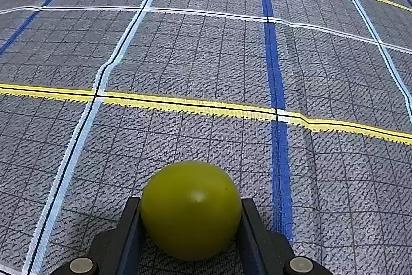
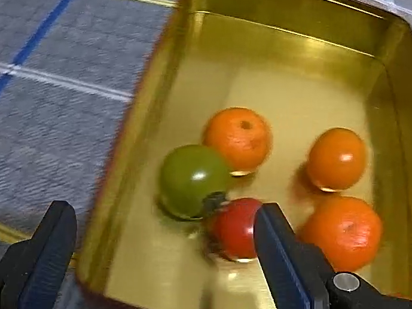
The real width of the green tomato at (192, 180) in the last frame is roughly 0.040 m.
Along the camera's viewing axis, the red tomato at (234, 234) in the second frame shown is 0.157 m out.
